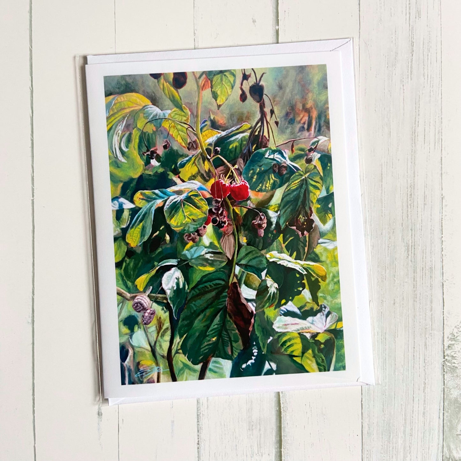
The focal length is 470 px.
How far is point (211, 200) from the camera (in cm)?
19.3
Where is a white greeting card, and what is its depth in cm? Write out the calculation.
Location: (229, 221)
Opposite edges: (221, 50), (238, 390)
Apparent size = sqrt((238 - 221)**2 + (390 - 50)**2) = 340 px
Physical size ~ 14.1 cm
Depth = focal length * physical size / apparent size = 470 * 14.1 / 340 = 19.5 cm
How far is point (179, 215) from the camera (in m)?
0.19
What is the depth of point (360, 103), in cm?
19.8
